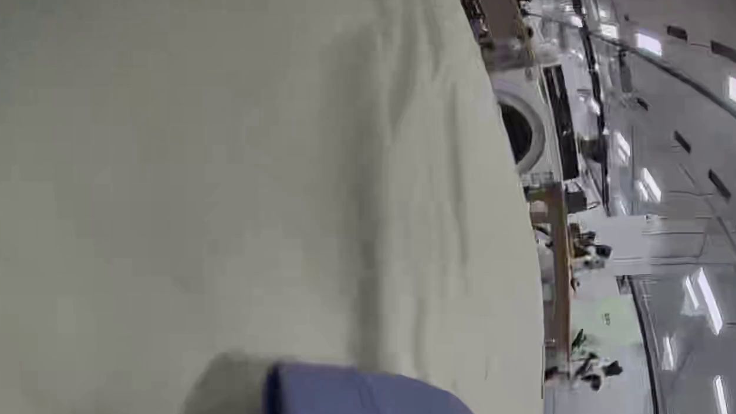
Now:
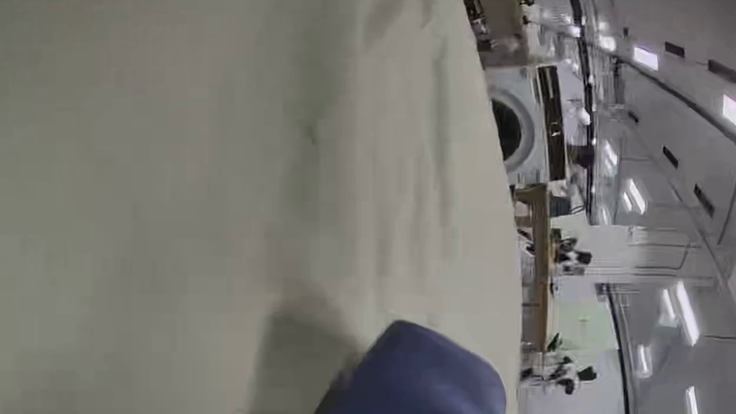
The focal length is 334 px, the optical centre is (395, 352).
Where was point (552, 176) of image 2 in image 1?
[565, 175]
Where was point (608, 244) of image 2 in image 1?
[627, 235]
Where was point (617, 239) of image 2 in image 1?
[635, 230]
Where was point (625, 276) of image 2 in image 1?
[646, 267]
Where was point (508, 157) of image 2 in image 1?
[521, 158]
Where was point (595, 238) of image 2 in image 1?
[613, 230]
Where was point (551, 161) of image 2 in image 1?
[563, 159]
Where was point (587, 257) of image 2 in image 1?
[607, 250]
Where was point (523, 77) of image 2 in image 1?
[529, 79]
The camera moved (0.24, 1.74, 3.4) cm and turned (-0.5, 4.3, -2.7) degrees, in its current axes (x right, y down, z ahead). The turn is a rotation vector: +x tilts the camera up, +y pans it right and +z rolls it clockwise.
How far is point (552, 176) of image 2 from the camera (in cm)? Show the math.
In image 1: (565, 175)
Lens distortion: too large to triangulate
Depth: about 135.8 cm
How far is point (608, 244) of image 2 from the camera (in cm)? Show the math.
In image 1: (627, 235)
Lens distortion: too large to triangulate
Depth: about 594.0 cm
